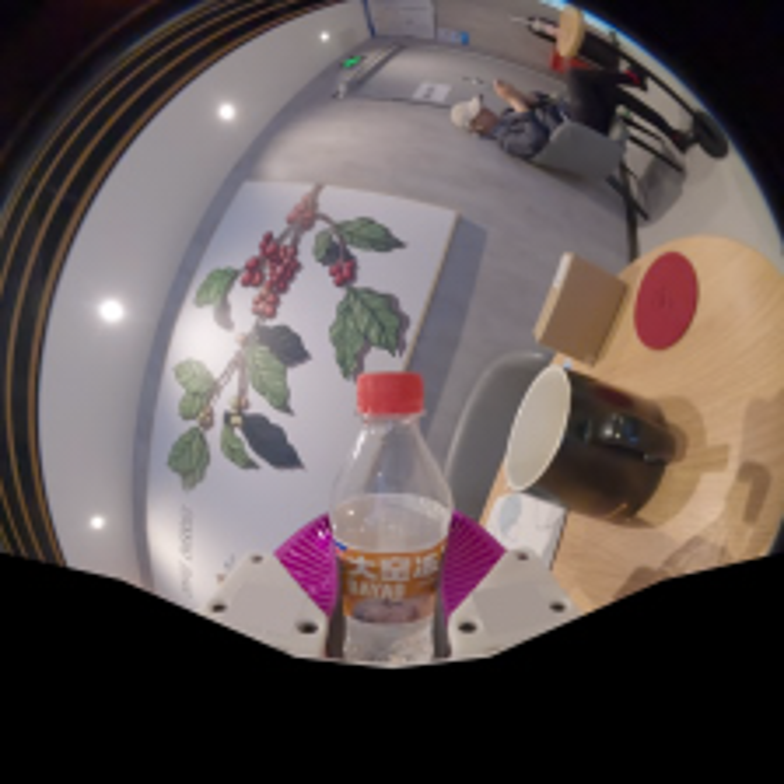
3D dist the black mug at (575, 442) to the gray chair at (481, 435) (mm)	939
